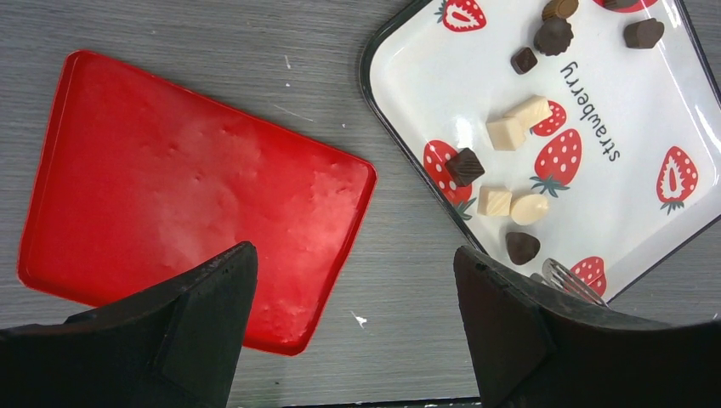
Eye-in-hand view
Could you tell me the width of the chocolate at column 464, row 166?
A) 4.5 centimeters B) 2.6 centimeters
B
